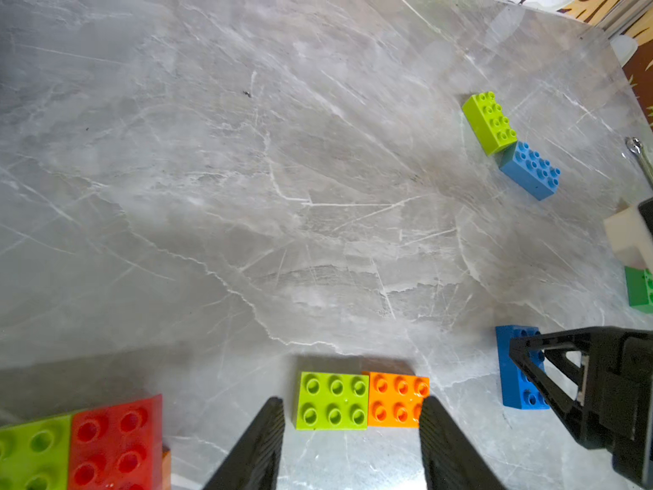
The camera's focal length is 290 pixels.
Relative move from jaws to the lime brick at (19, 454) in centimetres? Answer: Left by 14.2 cm, down by 4.0 cm and forward by 1.0 cm.
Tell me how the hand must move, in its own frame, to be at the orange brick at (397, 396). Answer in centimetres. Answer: Right by 3.2 cm, down by 8.9 cm and forward by 7.5 cm.
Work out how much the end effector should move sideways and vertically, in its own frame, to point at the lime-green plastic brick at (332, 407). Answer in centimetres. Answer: Left by 1.3 cm and down by 8.1 cm.
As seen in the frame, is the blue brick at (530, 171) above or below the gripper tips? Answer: Above.
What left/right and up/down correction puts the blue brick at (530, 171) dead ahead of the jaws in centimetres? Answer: Right by 19.9 cm and up by 1.9 cm.
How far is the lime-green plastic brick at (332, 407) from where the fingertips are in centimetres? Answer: Roughly 10.3 cm.
